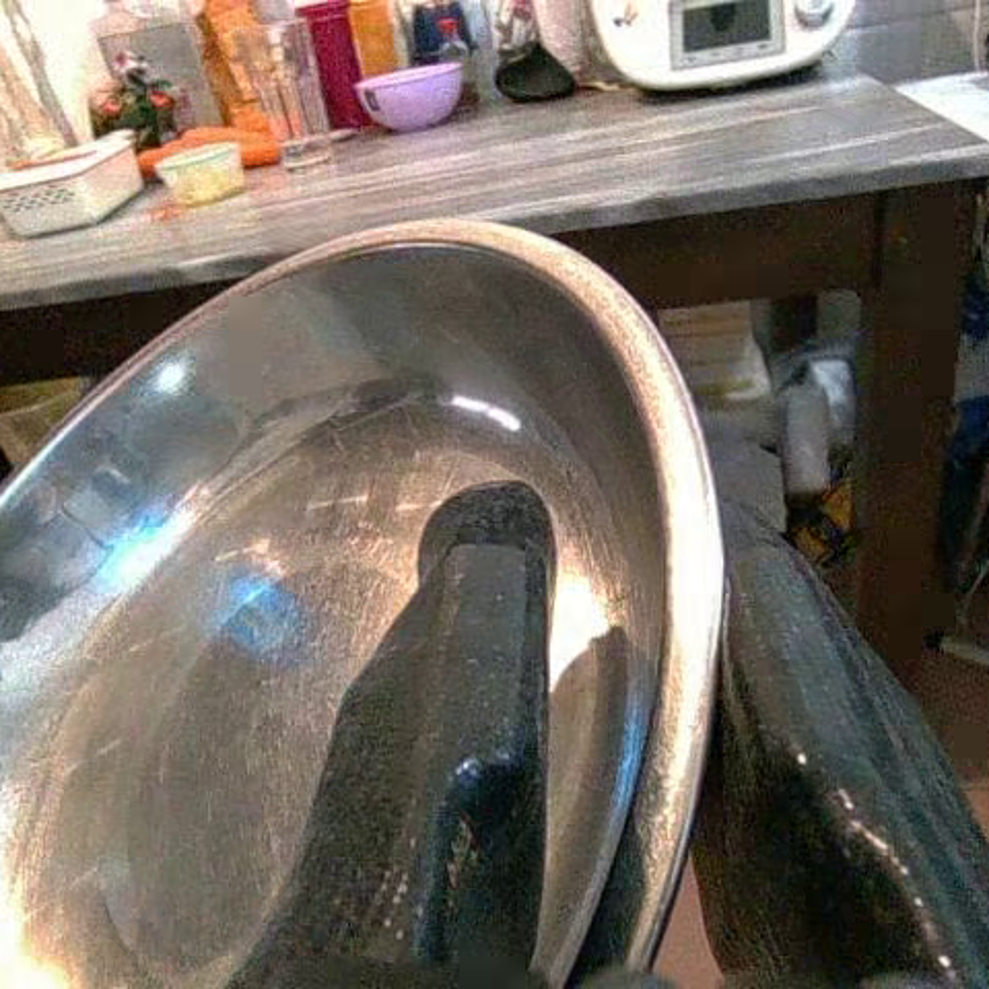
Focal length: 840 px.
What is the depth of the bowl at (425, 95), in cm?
104.6
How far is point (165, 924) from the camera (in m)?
0.13
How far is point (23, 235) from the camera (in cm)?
87.2
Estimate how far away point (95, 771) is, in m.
0.16
